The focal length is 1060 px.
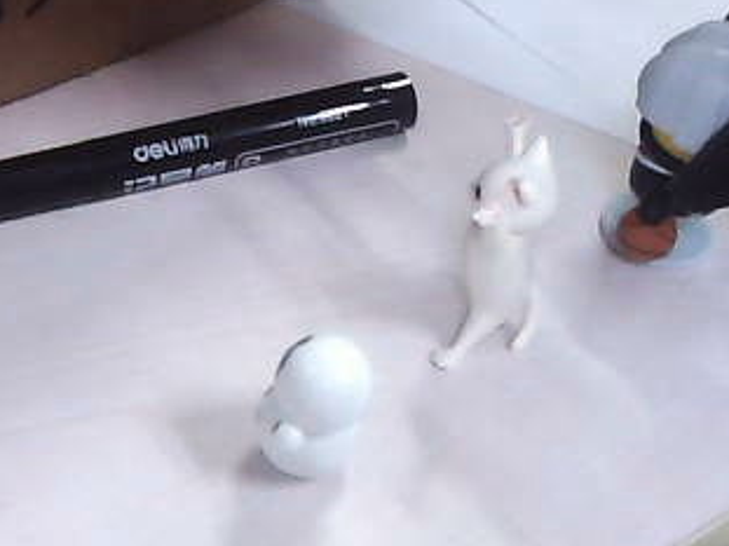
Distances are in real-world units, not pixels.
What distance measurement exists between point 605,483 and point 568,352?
41 millimetres

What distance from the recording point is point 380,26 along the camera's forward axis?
0.380m

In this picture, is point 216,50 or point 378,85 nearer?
point 378,85

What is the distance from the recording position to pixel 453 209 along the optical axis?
0.308m

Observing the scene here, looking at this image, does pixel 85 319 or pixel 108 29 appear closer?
pixel 85 319

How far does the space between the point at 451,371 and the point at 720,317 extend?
0.259ft

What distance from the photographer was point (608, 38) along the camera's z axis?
15.34 inches

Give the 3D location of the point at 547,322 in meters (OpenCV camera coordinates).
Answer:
(0.048, 0.013, 0.278)

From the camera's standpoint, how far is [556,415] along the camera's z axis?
25.4cm

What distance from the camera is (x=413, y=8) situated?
39.2 cm

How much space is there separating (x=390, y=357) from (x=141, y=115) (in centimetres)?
12.0

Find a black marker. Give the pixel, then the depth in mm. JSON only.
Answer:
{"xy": [179, 151], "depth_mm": 298}

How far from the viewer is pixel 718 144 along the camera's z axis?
0.256 metres

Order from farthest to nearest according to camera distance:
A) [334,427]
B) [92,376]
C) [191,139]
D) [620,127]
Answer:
[620,127]
[191,139]
[92,376]
[334,427]

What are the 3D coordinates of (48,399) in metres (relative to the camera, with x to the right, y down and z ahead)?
(-0.072, 0.029, 0.244)

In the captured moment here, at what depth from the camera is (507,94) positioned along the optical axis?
1.164 ft

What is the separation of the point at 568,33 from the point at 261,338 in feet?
0.629

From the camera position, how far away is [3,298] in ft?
0.872
